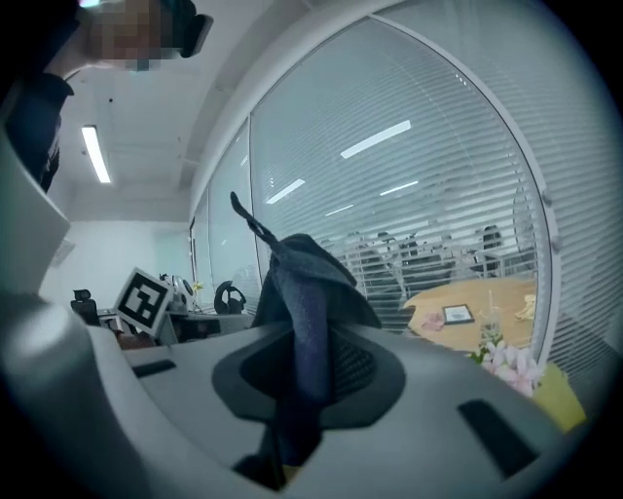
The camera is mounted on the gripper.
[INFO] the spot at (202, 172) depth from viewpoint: 177 cm
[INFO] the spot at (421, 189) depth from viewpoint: 30 cm
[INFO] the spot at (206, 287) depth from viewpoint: 152 cm
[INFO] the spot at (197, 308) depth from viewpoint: 117 cm
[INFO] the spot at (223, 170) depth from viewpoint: 117 cm
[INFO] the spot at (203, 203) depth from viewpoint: 167 cm
